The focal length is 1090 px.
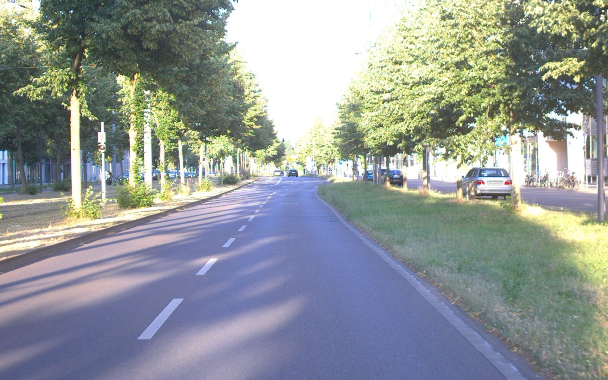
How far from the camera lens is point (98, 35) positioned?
1069 inches

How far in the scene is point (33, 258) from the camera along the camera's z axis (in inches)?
692

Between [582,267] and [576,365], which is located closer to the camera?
[576,365]

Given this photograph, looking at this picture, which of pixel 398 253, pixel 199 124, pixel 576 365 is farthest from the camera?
pixel 199 124

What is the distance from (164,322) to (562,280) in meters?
4.85

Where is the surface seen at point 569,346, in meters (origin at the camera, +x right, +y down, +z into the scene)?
(2.13, 1.27, 8.65)

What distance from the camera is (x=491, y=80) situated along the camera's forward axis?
1150 inches

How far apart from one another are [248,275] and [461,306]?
4.35 m

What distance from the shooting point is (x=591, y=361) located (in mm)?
8028

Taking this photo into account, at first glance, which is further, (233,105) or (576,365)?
(233,105)

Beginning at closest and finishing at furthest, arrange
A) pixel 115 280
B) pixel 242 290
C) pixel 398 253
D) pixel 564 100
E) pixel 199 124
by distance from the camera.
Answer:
pixel 242 290, pixel 115 280, pixel 398 253, pixel 564 100, pixel 199 124

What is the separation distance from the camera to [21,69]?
189 ft

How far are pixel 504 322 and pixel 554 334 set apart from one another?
804 millimetres

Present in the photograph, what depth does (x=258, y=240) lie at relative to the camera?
23426 mm

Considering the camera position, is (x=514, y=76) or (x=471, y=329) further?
(x=514, y=76)

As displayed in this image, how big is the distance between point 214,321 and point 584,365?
13.3 feet

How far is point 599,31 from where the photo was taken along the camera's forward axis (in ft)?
62.4

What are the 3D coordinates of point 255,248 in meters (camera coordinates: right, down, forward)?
(-0.90, 1.18, 20.88)

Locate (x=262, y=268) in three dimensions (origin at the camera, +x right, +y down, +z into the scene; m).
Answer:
(-0.60, 1.24, 16.49)

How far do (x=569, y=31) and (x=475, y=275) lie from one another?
673 centimetres

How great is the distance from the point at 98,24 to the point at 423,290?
1630 centimetres

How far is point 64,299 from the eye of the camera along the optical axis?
40.9ft

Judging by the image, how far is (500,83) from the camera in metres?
29.2
